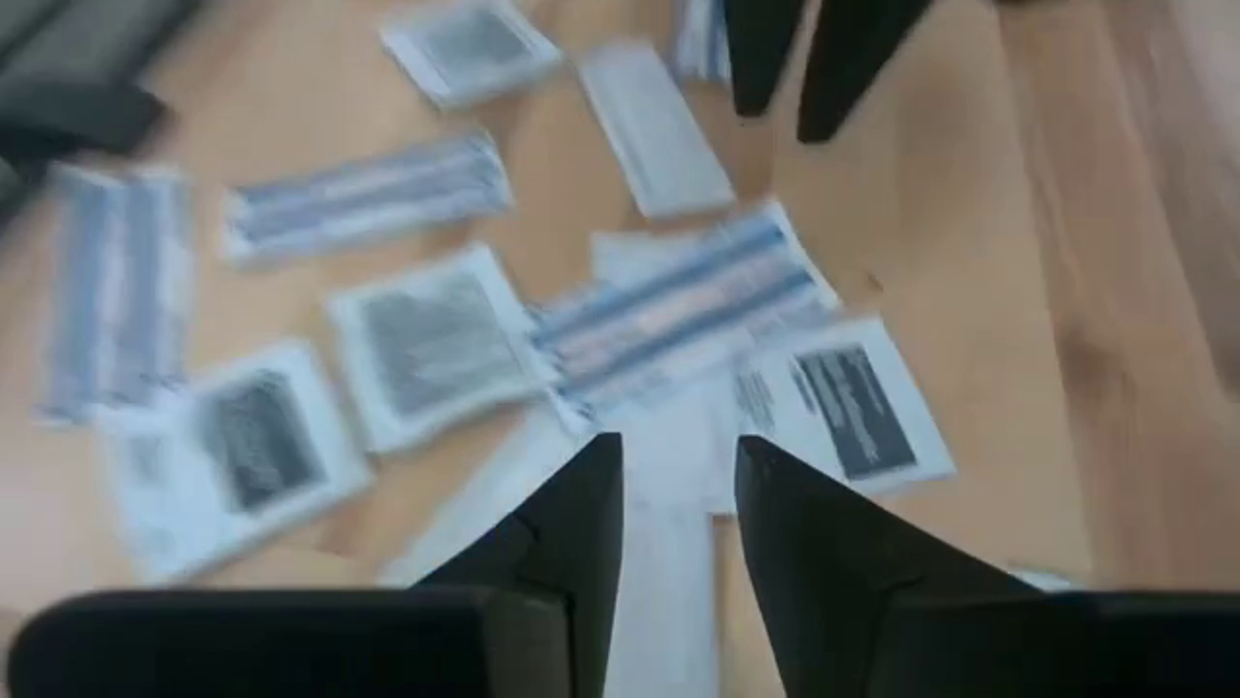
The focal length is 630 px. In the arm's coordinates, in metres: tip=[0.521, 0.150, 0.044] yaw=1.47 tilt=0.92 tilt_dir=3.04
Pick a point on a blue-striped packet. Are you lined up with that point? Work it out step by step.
Blue-striped packet: pixel (651, 330)
Spot straight below the gripper: (661, 541)
Gap right in the image ≈ -0.001 m
Gap up in the image ≈ 0.060 m
Image right, in the arm's axes = (cos(yaw), sin(yaw)) = (cos(1.47), sin(1.47)) = (0.101, 0.995)
Image up, in the arm's axes = (-sin(yaw), cos(yaw)) = (-0.995, 0.101)
Move = gap right × image right + gap up × image up = -0.001 × (0.101, 0.995) + 0.060 × (-0.995, 0.101) = (-0.060, 0.005) m
Goal = tip + move = (0.521, 0.150) + (-0.060, 0.005) = (0.461, 0.155) m
Length of the move = √((-0.060)² + 0.005²) = 0.060 m
Lined up (within 0.02 m)? 0.060 ≥ 0.02, so no
